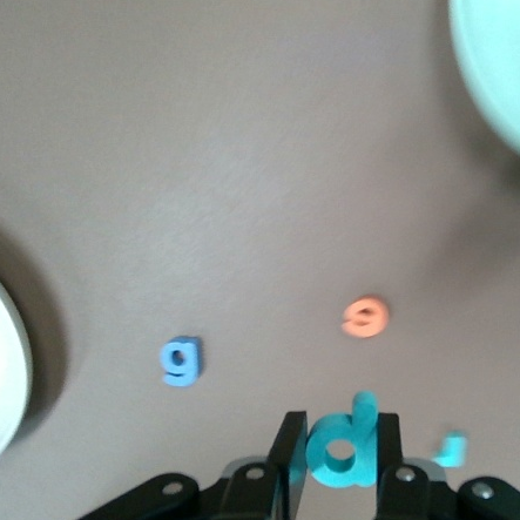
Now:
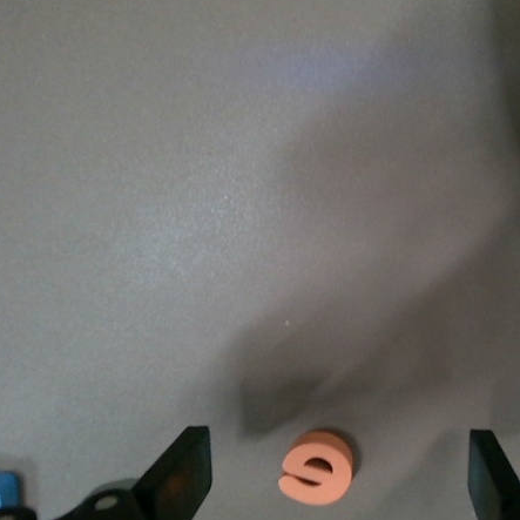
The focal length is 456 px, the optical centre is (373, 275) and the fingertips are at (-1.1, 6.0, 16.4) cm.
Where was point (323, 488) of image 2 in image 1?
[370, 326]
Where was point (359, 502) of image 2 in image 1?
[392, 335]
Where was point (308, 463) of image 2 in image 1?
[359, 312]
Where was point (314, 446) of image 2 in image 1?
[363, 303]
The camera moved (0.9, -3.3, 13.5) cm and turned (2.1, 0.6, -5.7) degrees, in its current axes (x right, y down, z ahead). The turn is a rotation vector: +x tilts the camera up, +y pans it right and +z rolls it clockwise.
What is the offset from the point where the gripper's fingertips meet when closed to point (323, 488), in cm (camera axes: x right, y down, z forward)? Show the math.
Match in image 1: (370, 326)
Lens distortion: small
With the camera's turn undone = (370, 326) rotated by (-2.1, -0.6, 5.7) degrees = (359, 342)
Shift in y = 342 - 488 = -146 px
Pixels from centre = 342 - 275 = 67 px
Depth = (focal length * move down - pixels from centre * move ahead) / shift = (456 * (-3.3) - 67 * 13.5) / (-146) = (-1504.8 - 904.5) / (-146) = -2409.3 / (-146) = 16.5 cm
Right of the camera = (x - centre x) * depth / focal length = (323 - 373) * 16.5 / 456 = -1.8 cm
Down from the camera = (y - centre y) * depth / focal length = (488 - 275) * 16.5 / 456 = 7.7 cm
From the fingertips = (right, down, depth) - fingertips = (-1.8, 7.7, 16.5) - (-1.1, 6.0, 16.4) = (-0.7, 1.7, 0.1) cm
Between the fingers? maybe
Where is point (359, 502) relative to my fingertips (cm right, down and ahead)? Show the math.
Match in image 1: (392, 335)
Lens distortion: small
With the camera's turn undone = (392, 335) rotated by (-2.1, -0.6, 5.7) degrees = (380, 353)
Shift in y = 353 - 502 = -149 px
Pixels from centre = 353 - 275 = 78 px
Depth = (focal length * move down - pixels from centre * move ahead) / shift = (456 * (-3.3) - 78 * 13.5) / (-149) = (-1504.8 - 1053) / (-149) = -2557.8 / (-149) = 17.2 cm
Right of the camera = (x - centre x) * depth / focal length = (359 - 373) * 17.2 / 456 = -0.5 cm
Down from the camera = (y - centre y) * depth / focal length = (502 - 275) * 17.2 / 456 = 8.6 cm
From the fingertips = (right, down, depth) - fingertips = (-0.5, 8.6, 17.2) - (-1.1, 6.0, 16.4) = (0.6, 2.6, 0.8) cm
Between the fingers? no
